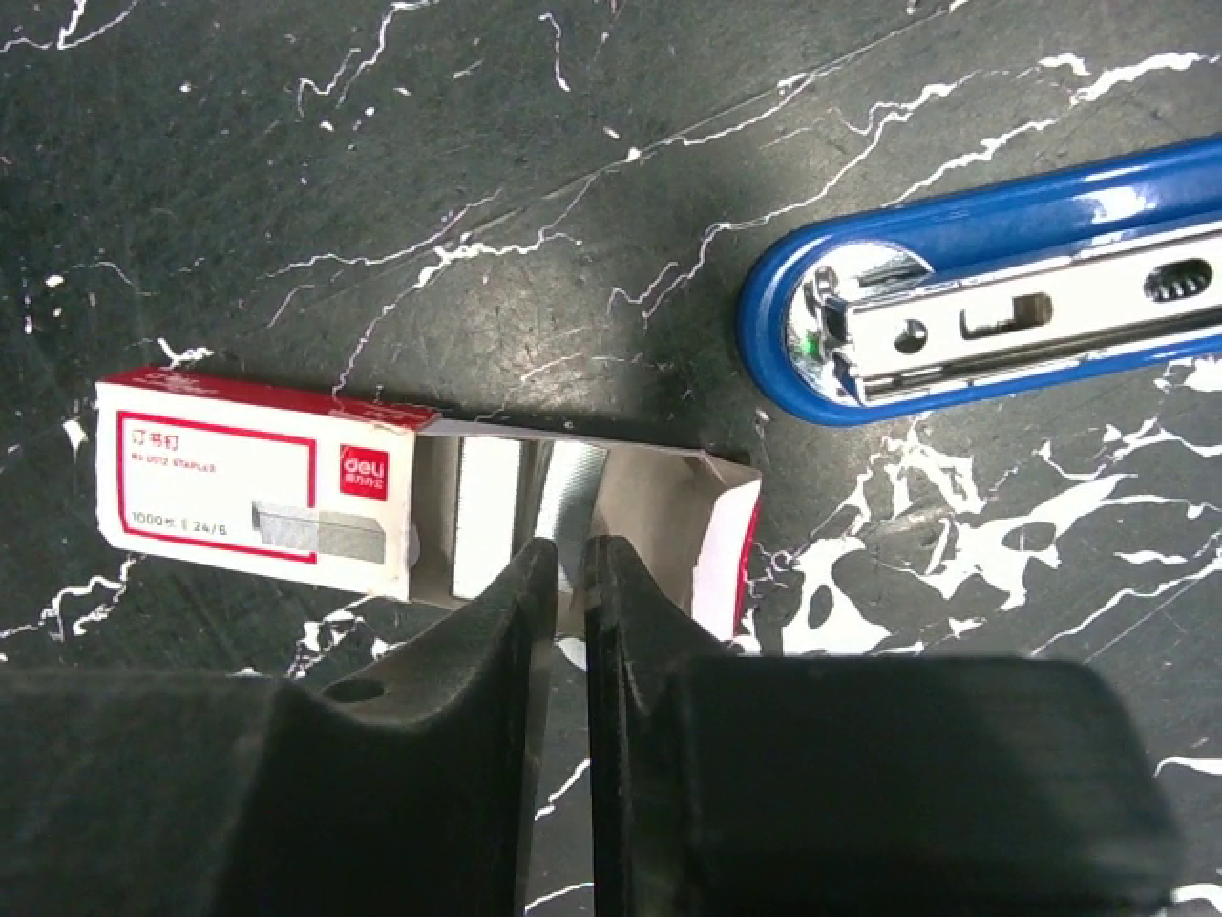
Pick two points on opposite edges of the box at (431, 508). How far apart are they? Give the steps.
Real size ≈ 13.1 cm
Edges: (98, 455), (745, 559)
Apparent size = √((745 − 98)² + (559 − 455)²) = 655 px
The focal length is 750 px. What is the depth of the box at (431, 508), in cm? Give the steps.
Depth = focal length × real size / apparent size = 750 × 13.1 / 655 = 15.0 cm
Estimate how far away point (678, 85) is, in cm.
13.2
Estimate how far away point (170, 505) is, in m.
0.152
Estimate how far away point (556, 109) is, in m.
0.136
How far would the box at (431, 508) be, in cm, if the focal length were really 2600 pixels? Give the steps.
Depth = focal length × real size / apparent size = 2600 × 13.1 / 655 = 52.0 cm
